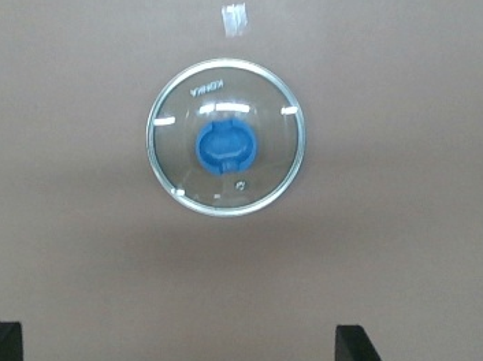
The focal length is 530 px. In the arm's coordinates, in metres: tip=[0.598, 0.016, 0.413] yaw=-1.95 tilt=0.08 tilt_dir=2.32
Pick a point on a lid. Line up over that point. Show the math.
Lid: pixel (225, 138)
Spot straight below the gripper: (218, 134)
Offset right in the image: about 0.007 m
Offset up in the image: about -0.005 m
Image right, in the arm's axes = (cos(yaw), sin(yaw)) = (cos(-1.95), sin(-1.95)) = (-0.370, -0.929)
Image up, in the arm's axes = (-sin(yaw), cos(yaw)) = (0.929, -0.370)
Move = offset right * image right + offset up * image up = 0.007 * (-0.370, -0.929) + (-0.005) * (0.929, -0.370) = (-0.007, -0.005) m
New position = tip + move = (0.598, 0.016) + (-0.007, -0.005) = (0.591, 0.011) m
Distance to move = sqrt((-0.007)^2 + (-0.005)^2) = 0.009 m
Lined up already (within 0.02 m)? 0.009 < 0.02, so yes
